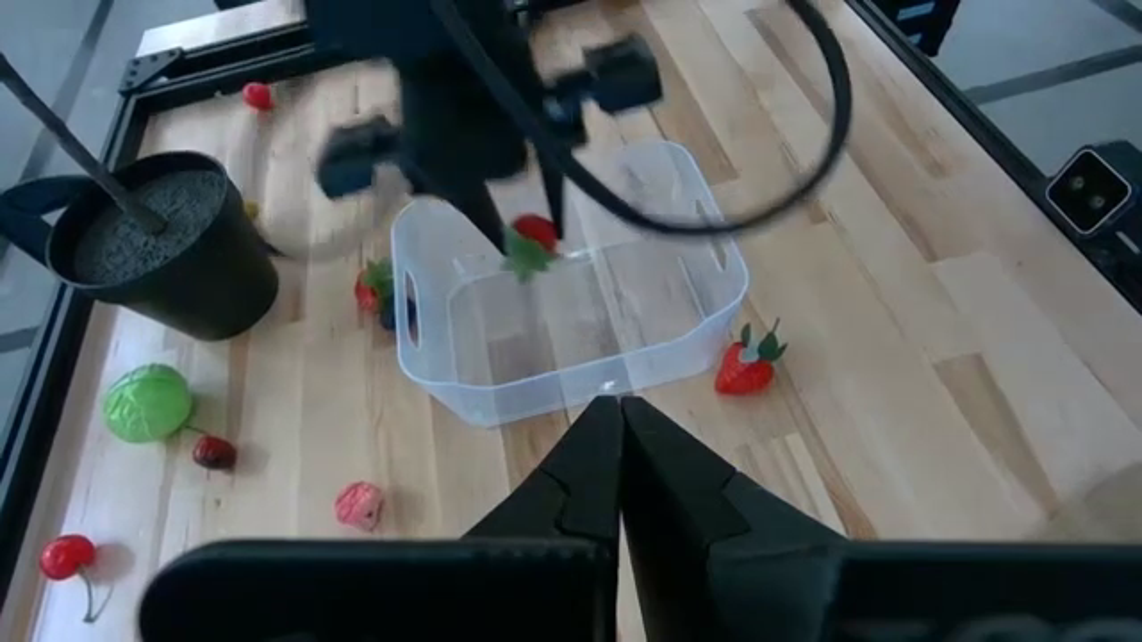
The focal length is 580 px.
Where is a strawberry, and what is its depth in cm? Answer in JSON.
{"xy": [752, 357], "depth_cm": 35.3}
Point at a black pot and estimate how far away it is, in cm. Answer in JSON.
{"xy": [207, 293], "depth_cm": 38.5}
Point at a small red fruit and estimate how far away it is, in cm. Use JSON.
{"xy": [216, 453], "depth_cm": 36.3}
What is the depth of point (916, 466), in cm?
31.9
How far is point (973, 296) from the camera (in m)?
0.37
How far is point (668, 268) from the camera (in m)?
0.41
